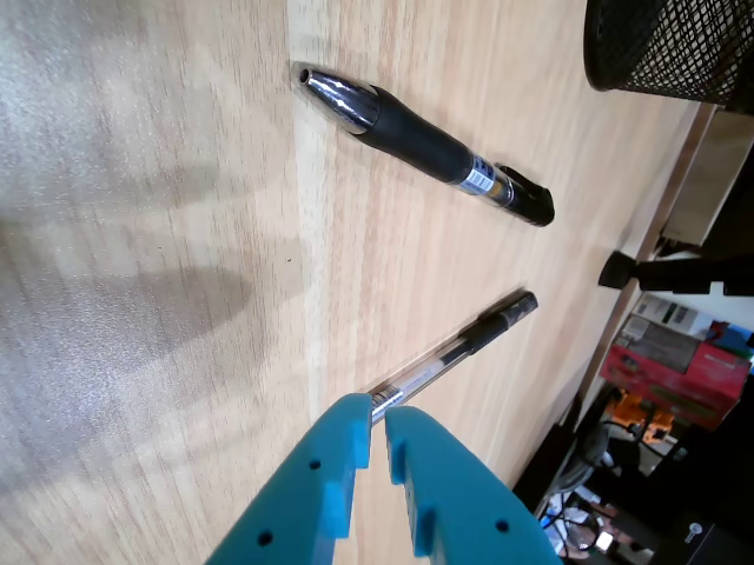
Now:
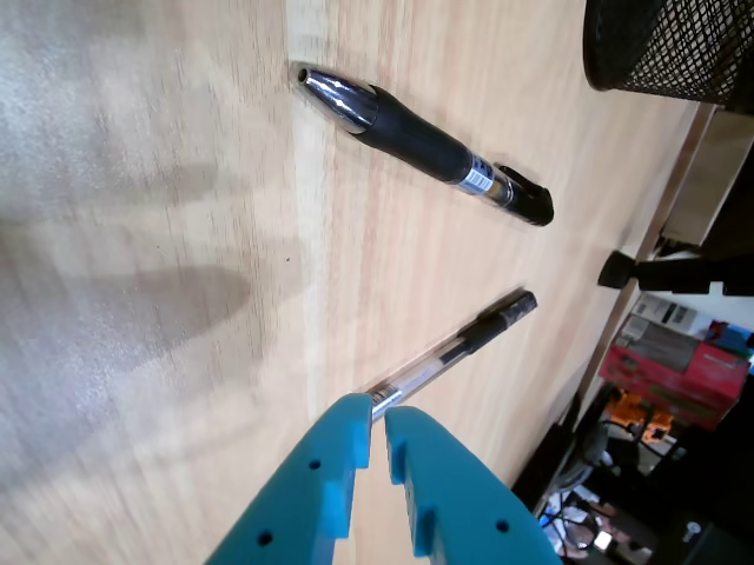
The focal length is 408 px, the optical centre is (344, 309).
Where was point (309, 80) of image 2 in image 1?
moved
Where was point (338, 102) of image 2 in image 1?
moved
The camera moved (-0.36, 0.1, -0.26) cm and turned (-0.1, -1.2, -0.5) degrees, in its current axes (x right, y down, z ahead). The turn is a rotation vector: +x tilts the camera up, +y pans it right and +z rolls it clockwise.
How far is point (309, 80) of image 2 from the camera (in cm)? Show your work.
In image 1: it moved, so can't triangulate
Estimated depth ~ 10.0 cm
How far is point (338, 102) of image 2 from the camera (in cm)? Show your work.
In image 1: it moved, so can't triangulate
Estimated depth ~ 10.3 cm
